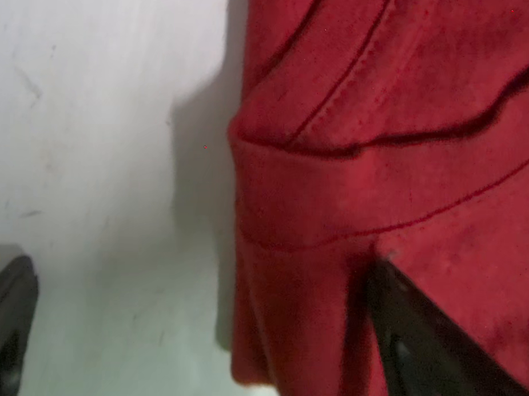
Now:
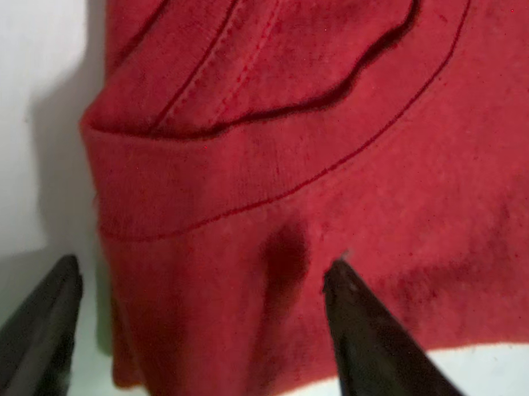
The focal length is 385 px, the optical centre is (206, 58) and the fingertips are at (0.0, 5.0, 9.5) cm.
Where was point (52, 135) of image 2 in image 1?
[189, 138]
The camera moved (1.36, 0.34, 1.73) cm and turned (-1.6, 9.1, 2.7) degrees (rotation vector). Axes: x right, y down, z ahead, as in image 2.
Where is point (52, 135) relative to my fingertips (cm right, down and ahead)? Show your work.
Same point in image 1: (189, 138)
Lens distortion: small
Corrected for the turn = (189, 138) rotated by (1.6, -9.1, -2.7) degrees = (131, 130)
Parallax in x = 131 - 52 = 79 px
Pixels from centre = 131 - 206 = -75 px
Depth = (focal length · move right - pixels from centre · move ahead) / parallax = (385 · 1.36 - (-75) · 1.73) / 79 = (523.6 - (-129.75)) / 79 = 653.35 / 79 = 8.3 cm
Right of the camera = (x - centre x) · depth / focal length = (52 - 206) · 8.3 / 385 = -3.3 cm
Down from the camera = (y - centre y) · depth / focal length = (135 - 58) · 8.3 / 385 = 1.7 cm
Offset = (right, down, depth) - fingertips = (-3.3, 1.7, 8.3) - (0.0, 5.0, 9.5) = (-3.3, -3.3, -1.2) cm
Between the fingers? no
